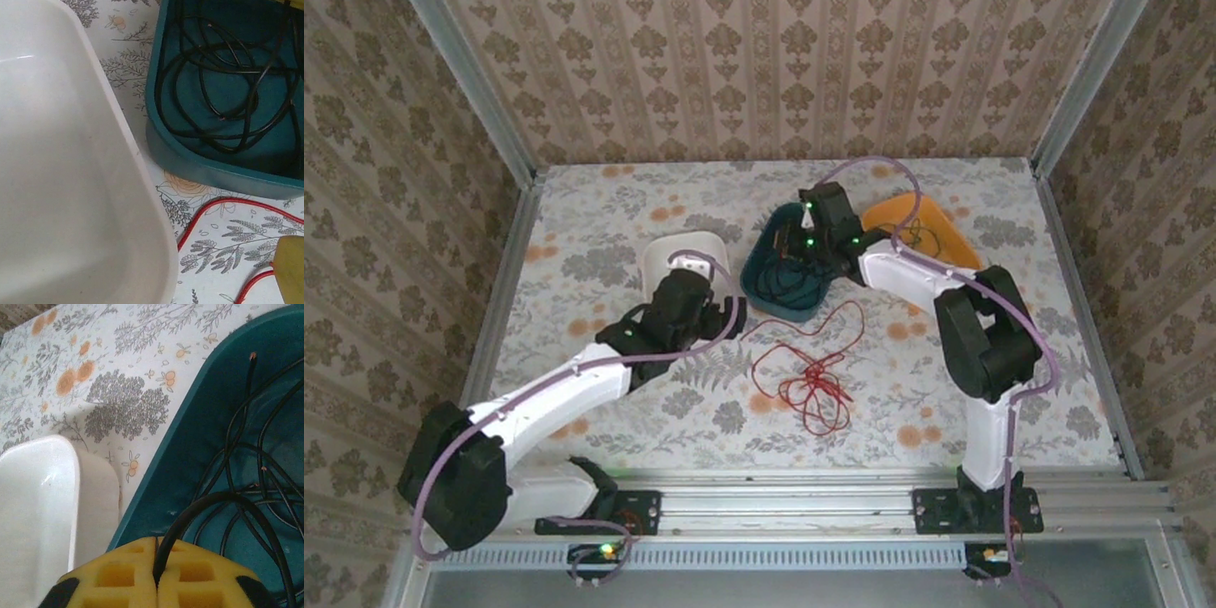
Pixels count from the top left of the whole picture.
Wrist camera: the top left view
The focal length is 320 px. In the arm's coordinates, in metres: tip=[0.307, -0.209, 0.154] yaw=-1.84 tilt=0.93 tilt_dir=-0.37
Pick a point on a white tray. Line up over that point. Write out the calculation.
White tray: pixel (126, 156)
Going straight down, the gripper lands at: (100, 280)
Error right in the picture ≈ 0.012 m
Error up in the picture ≈ 0.067 m
Picture right, in the arm's axes = (cos(yaw), sin(yaw)) = (cos(-1.84), sin(-1.84)) = (-0.266, -0.964)
Picture up, in the arm's axes = (-sin(yaw), cos(yaw)) = (0.964, -0.266)
Move = error right × picture right + error up × picture up = 0.012 × (-0.266, -0.964) + 0.067 × (0.964, -0.266) = (0.061, -0.029) m
New position = tip + move = (0.307, -0.209) + (0.061, -0.029) = (0.368, -0.238) m
Length of the move = √(0.061² + (-0.029)²) = 0.068 m
Already lined up (within 0.02 m)? 0.068 ≥ 0.02, so no
